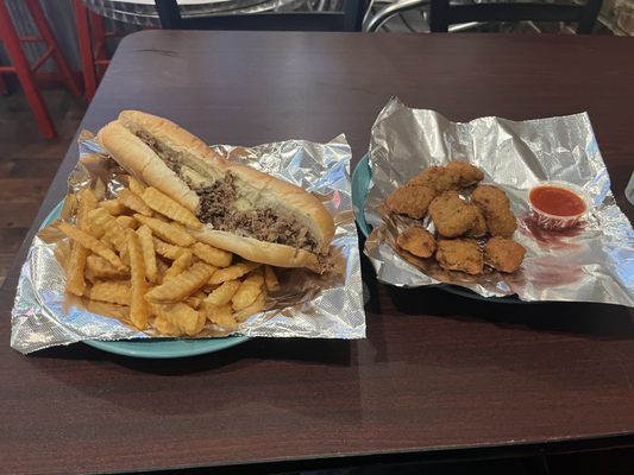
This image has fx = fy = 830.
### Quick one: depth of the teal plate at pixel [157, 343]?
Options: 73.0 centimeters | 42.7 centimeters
73.0 centimeters

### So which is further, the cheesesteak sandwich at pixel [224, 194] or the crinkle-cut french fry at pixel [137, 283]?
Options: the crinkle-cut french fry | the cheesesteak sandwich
the cheesesteak sandwich

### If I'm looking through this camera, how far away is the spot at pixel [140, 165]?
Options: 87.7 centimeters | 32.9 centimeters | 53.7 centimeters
87.7 centimeters

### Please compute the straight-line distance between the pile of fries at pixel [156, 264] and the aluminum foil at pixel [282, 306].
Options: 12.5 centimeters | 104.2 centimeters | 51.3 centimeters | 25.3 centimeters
12.5 centimeters

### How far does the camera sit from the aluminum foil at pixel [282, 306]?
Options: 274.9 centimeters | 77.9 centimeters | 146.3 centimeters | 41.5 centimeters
77.9 centimeters

